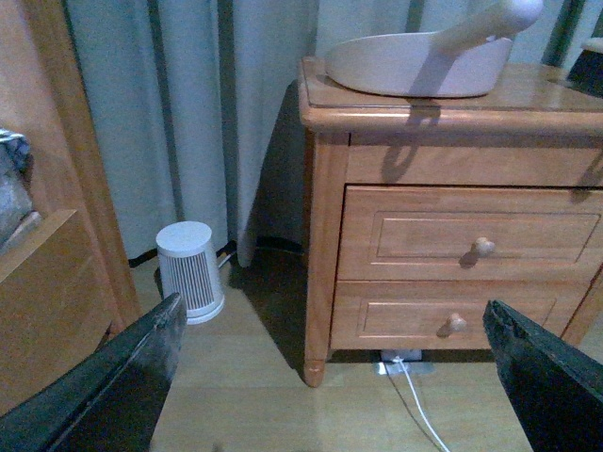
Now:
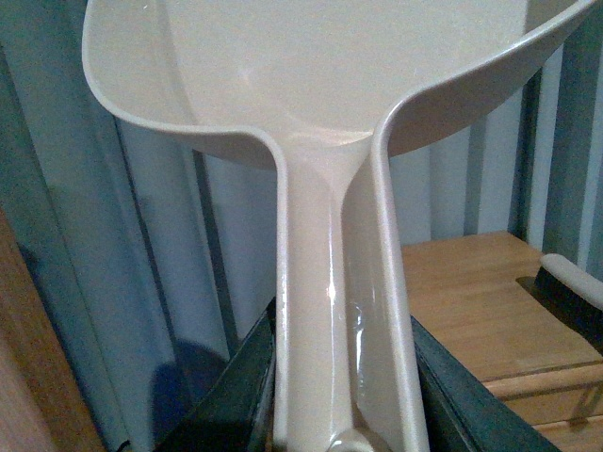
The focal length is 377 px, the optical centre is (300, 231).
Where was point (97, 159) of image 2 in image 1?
out of view
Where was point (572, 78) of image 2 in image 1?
out of view
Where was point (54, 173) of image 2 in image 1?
out of view
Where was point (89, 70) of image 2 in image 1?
out of view
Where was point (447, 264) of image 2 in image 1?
hidden
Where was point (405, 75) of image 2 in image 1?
out of view
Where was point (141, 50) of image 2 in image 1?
out of view
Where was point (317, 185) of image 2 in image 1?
out of view
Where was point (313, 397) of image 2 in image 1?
out of view
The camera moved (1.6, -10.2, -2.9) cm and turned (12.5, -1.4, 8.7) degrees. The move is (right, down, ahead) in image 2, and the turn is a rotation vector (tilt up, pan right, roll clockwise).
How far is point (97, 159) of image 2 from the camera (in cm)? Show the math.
Match in image 1: out of view, so can't triangulate
Depth by eye ≈ 68.7 cm
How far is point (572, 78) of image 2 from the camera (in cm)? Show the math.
Match in image 1: out of view, so can't triangulate
Depth by eye ≈ 66.5 cm
